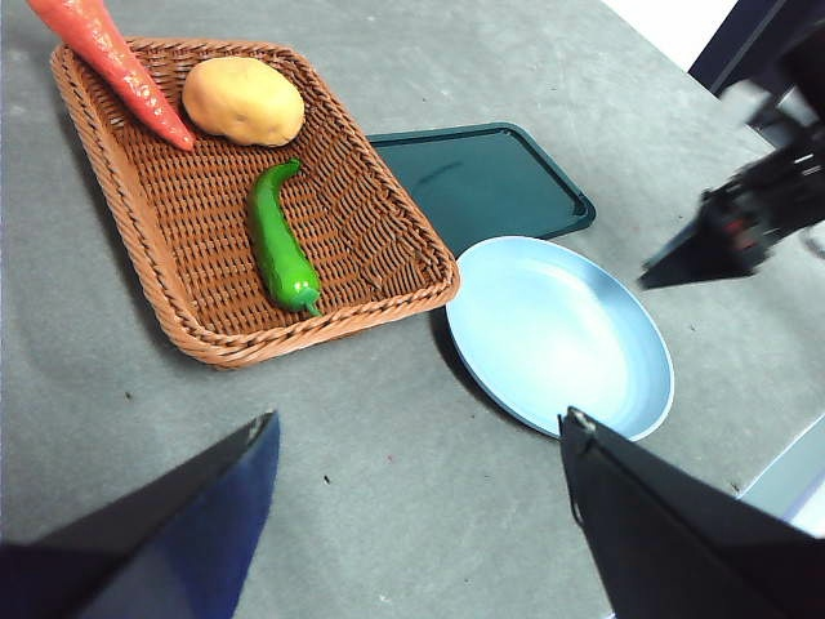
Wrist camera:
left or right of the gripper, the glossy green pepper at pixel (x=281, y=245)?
Left.

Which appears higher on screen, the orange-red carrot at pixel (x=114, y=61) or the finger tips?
The orange-red carrot at pixel (x=114, y=61).

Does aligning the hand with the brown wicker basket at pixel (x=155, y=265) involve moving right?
Nope.

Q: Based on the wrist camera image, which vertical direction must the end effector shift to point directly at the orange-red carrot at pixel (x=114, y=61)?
Up.

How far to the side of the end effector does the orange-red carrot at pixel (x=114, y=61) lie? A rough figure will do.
Left: 0.21 meters.

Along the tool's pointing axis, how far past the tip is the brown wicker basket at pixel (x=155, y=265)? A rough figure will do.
0.20 meters.

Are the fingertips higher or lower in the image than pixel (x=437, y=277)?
Lower.

